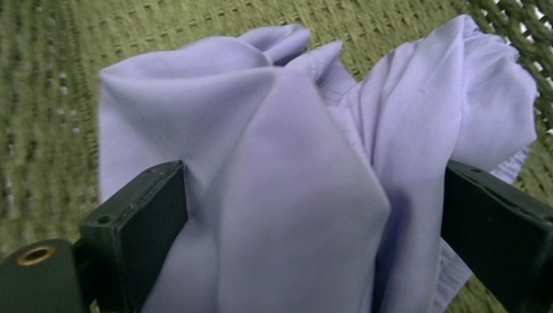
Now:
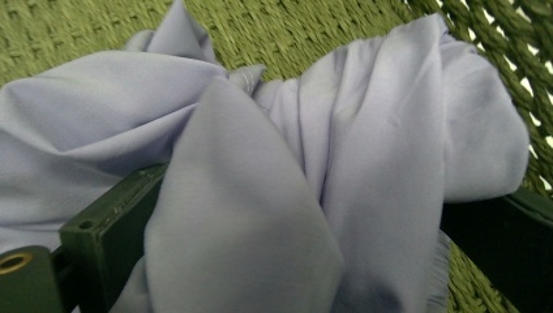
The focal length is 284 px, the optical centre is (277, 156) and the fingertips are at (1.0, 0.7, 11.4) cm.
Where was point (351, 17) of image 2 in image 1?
[414, 12]
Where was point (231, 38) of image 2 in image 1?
[312, 28]
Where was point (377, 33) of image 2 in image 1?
[436, 26]
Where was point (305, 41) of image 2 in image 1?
[373, 31]
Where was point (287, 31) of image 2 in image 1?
[358, 24]
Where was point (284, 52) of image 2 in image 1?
[355, 41]
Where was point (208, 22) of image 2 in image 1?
[293, 15]
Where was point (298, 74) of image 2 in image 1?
[365, 59]
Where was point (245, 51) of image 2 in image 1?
[323, 39]
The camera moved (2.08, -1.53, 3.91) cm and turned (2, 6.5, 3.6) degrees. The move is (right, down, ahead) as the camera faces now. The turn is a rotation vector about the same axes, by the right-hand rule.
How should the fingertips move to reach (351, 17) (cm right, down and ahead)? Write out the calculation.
Match in image 1: (414, 12)
Lens distortion: small
Without the rotation = (414, 12) rotated by (-2, -6.5, -3.6) degrees = (366, 23)
Parallax in x = 366 - 351 = 15 px
Pixels from centre = 366 - 277 = 89 px
Depth = (focal length * move right - pixels from centre * move ahead) / parallax = (284 * 2.08 - 89 * 3.91) / 15 = (590.72 - 347.99) / 15 = 242.73 / 15 = 16.2 cm
Right of the camera = (x - centre x) * depth / focal length = (351 - 277) * 16.2 / 284 = 4.2 cm
Down from the camera = (y - centre y) * depth / focal length = (17 - 156) * 16.2 / 284 = -7.9 cm
From the fingertips = (right, down, depth) - fingertips = (4.2, -7.9, 16.2) - (1.0, 0.7, 11.4) = (3.2, -8.6, 4.8) cm
Between the fingers? no
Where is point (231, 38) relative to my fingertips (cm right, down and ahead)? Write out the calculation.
Match in image 1: (312, 28)
Lens distortion: small
Without the rotation = (312, 28) rotated by (-2, -6.5, -3.6) degrees = (272, 40)
Parallax in x = 272 - 231 = 41 px
Pixels from centre = 272 - 277 = -5 px
Depth = (focal length * move right - pixels from centre * move ahead) / parallax = (284 * 2.08 - (-5) * 3.91) / 41 = (590.72 - (-19.55)) / 41 = 610.27 / 41 = 14.9 cm
Right of the camera = (x - centre x) * depth / focal length = (231 - 277) * 14.9 / 284 = -2.4 cm
Down from the camera = (y - centre y) * depth / focal length = (38 - 156) * 14.9 / 284 = -6.2 cm
From the fingertips = (right, down, depth) - fingertips = (-2.4, -6.2, 14.9) - (1.0, 0.7, 11.4) = (-3.4, -6.9, 3.5) cm
Between the fingers? no
